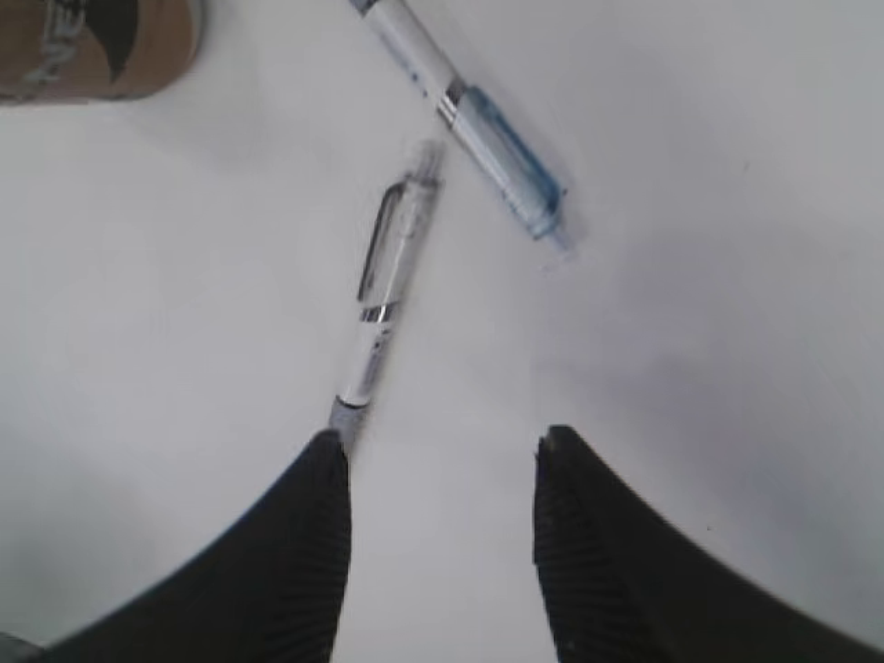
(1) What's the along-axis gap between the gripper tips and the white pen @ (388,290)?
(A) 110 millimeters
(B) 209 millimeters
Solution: (A) 110 millimeters
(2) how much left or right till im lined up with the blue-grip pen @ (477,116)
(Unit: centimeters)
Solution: 1.4 centimeters to the right
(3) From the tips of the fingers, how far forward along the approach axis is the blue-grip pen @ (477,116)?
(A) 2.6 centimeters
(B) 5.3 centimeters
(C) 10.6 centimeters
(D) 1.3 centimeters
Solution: (C) 10.6 centimeters
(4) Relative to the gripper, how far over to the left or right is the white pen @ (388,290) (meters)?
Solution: 0.015 meters to the left
